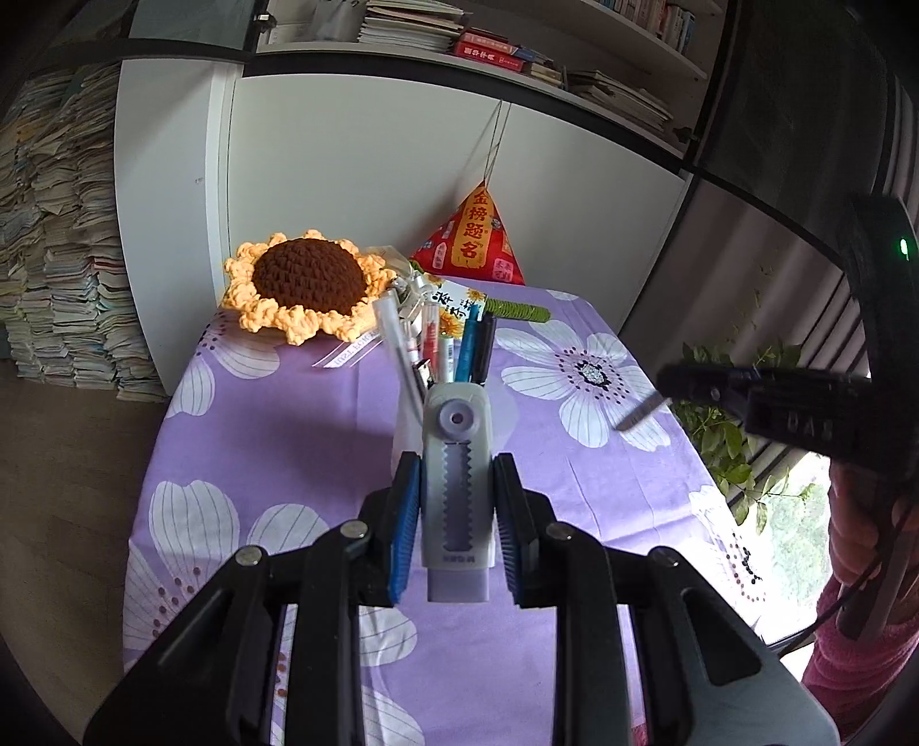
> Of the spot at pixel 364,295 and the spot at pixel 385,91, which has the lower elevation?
the spot at pixel 364,295
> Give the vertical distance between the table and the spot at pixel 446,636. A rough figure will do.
0 cm
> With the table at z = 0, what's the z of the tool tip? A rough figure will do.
14 cm
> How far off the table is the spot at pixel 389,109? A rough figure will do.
24 cm
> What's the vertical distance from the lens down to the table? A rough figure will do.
25 cm
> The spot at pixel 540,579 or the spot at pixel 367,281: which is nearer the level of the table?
the spot at pixel 367,281
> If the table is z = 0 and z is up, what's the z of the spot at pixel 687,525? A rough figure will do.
0 cm
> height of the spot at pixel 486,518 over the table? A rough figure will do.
15 cm
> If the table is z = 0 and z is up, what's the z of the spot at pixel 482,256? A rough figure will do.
2 cm
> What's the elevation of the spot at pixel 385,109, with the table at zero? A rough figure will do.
24 cm
